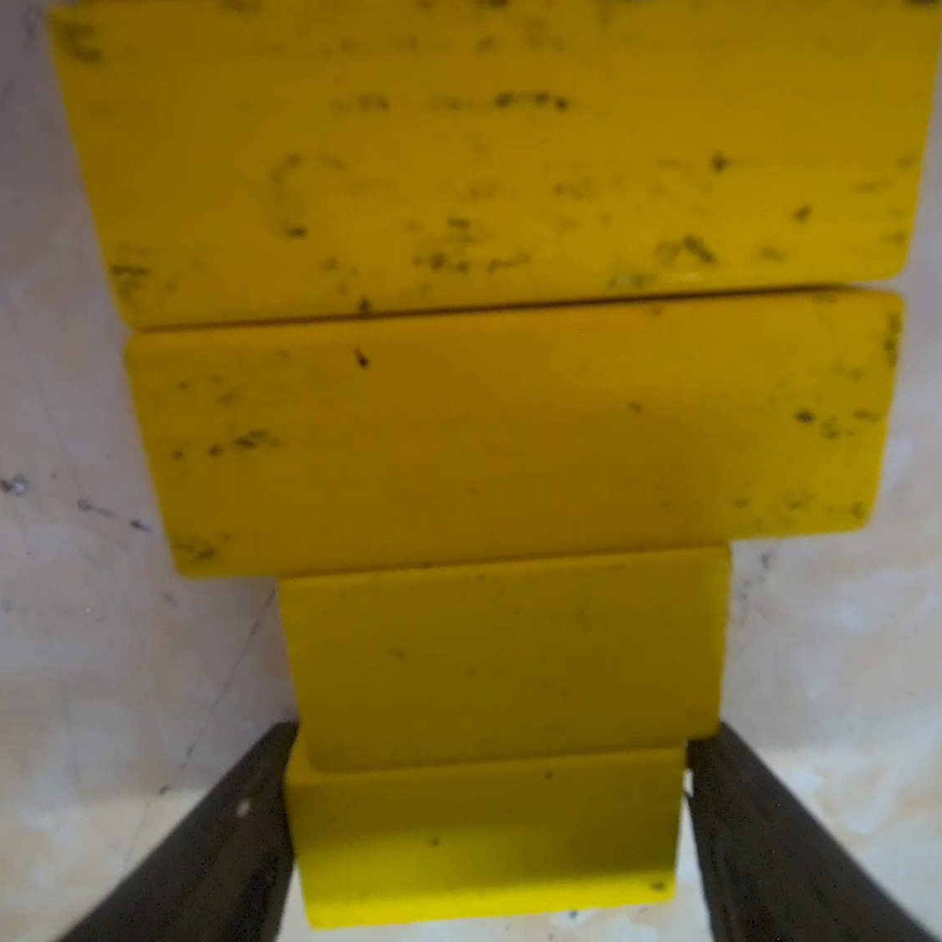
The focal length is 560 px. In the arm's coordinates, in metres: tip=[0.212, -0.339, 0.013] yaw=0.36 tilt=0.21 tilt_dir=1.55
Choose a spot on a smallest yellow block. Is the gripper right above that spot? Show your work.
Smallest yellow block: pixel (486, 835)
Where the gripper would land: (494, 756)
Offset right in the picture ≈ -0.002 m
Offset up in the picture ≈ -0.002 m
Picture right, in the arm's axes = (cos(yaw), sin(yaw)) = (cos(0.36), sin(0.36)) = (0.936, 0.352)
Picture up, in the arm's axes = (-sin(yaw), cos(yaw)) = (-0.352, 0.936)
Move = offset right · picture right + offset up · picture up = -0.002 · (0.936, 0.352) + (-0.002) · (-0.352, 0.936) = (-0.001, -0.003) m
New position = tip + move = (0.212, -0.339) + (-0.001, -0.003) = (0.211, -0.342) m
Distance to move = √((-0.001)² + (-0.003)²) = 0.003 m
Lined up (within 0.02 m)? 0.003 < 0.02, so yes
